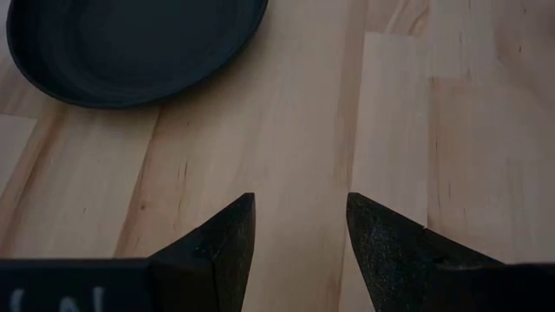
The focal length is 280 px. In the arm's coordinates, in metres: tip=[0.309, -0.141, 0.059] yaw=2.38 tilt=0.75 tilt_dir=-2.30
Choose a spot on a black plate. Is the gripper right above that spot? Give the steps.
Black plate: at (110, 53)
Where the gripper would land: (299, 232)
Error right in the picture ≈ -0.141 m
Error up in the picture ≈ 0.131 m
Picture right, in the arm's axes = (cos(yaw), sin(yaw)) = (cos(2.38), sin(2.38)) = (-0.724, 0.690)
Picture up, in the arm's axes = (-sin(yaw), cos(yaw)) = (-0.690, -0.724)
Move = error right × picture right + error up × picture up = -0.141 × (-0.724, 0.690) + 0.131 × (-0.690, -0.724) = (0.012, -0.192) m
New position = tip + move = (0.309, -0.141) + (0.012, -0.192) = (0.321, -0.333) m
Length of the move = √(0.012² + (-0.192)²) = 0.192 m
Lined up (within 0.02 m)? 0.192 ≥ 0.02, so no
